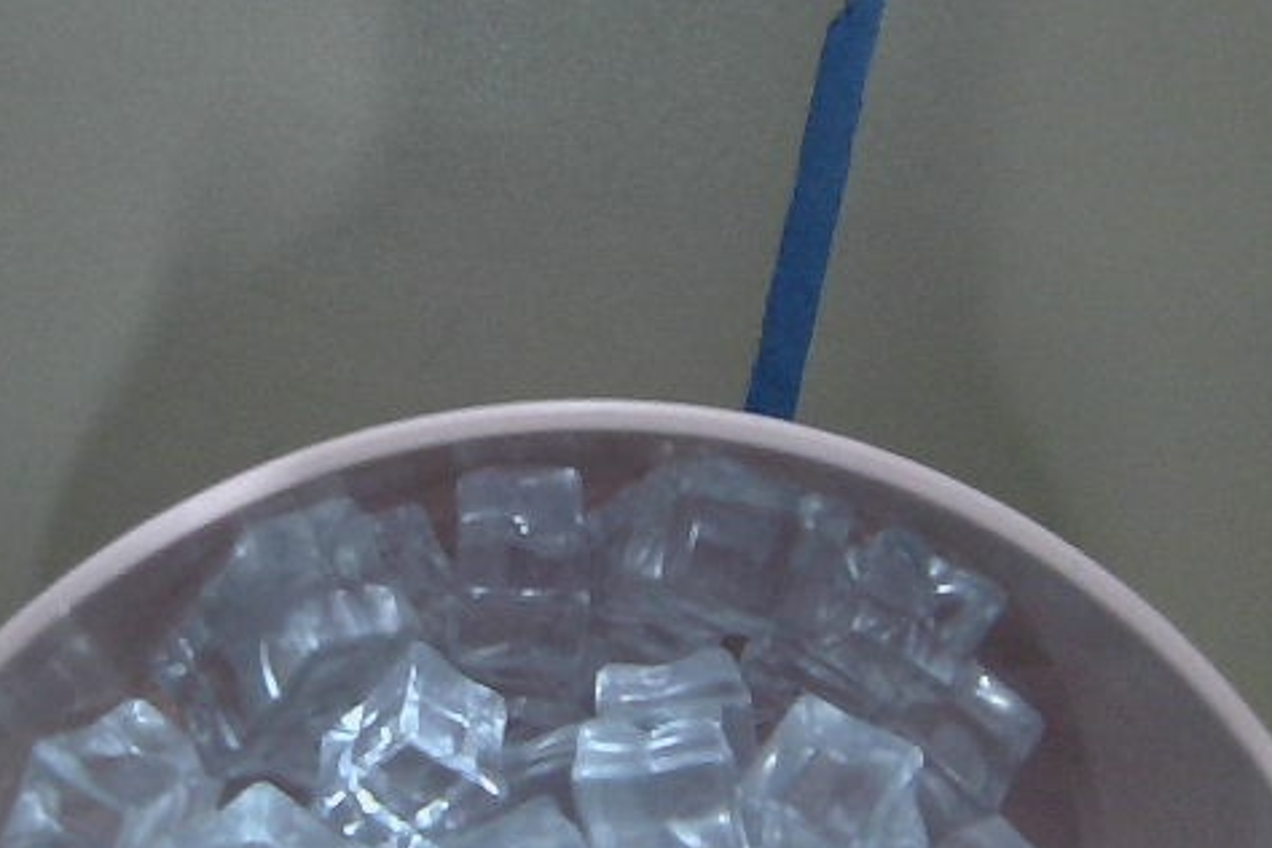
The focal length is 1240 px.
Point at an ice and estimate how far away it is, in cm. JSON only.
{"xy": [114, 784], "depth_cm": 18.3}
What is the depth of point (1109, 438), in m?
0.245
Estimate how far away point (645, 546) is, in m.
0.181
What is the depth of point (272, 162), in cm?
24.1
